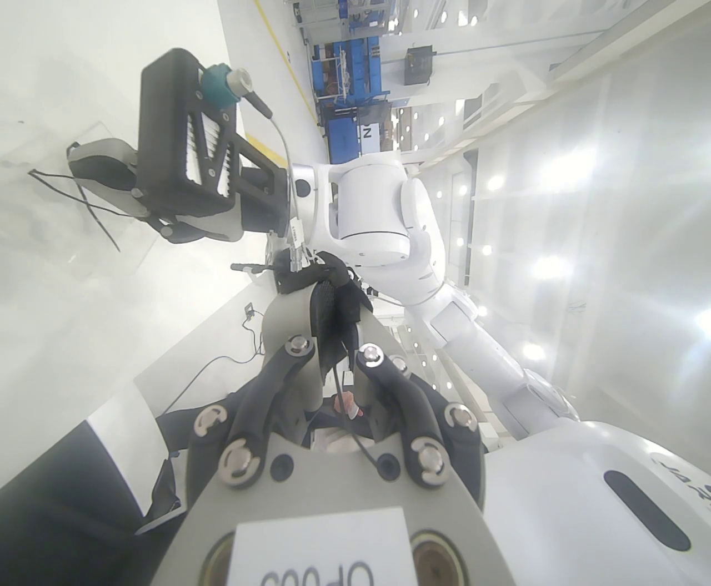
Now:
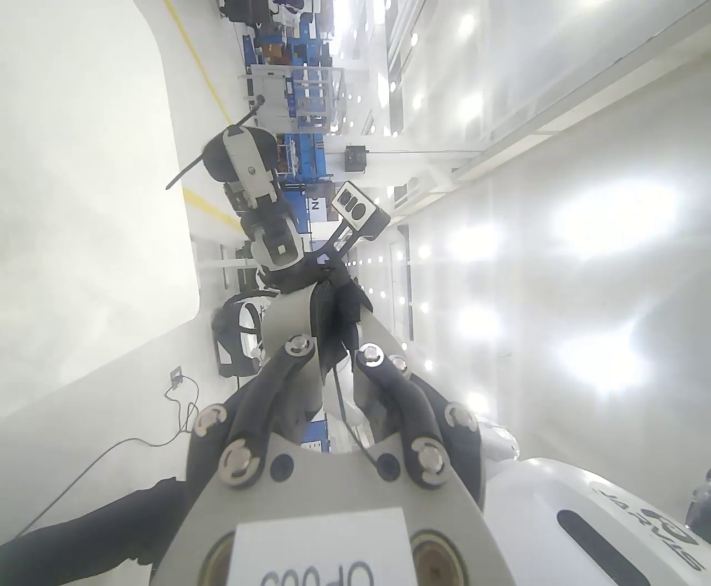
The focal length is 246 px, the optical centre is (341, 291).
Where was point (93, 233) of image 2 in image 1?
hidden
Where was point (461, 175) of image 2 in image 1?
[563, 74]
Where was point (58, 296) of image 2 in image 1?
[176, 263]
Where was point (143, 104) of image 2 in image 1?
[203, 54]
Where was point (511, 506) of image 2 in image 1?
[558, 460]
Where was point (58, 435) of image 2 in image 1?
[175, 351]
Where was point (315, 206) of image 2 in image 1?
[368, 134]
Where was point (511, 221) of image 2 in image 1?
[626, 136]
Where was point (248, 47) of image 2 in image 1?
out of view
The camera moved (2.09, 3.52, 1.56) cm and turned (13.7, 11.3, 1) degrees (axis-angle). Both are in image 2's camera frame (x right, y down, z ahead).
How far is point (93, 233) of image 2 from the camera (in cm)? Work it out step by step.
In image 1: hidden, so can't triangulate
Estimated depth ≈ 31.8 cm
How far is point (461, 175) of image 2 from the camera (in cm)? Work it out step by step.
In image 1: (563, 74)
Lens distortion: small
Corrected for the turn = (563, 74) rotated by (-13.7, -11.3, -1) degrees = (462, 178)
Shift in y = 178 - 175 = 3 px, too small to triangulate
Estimated depth ≈ 519.3 cm
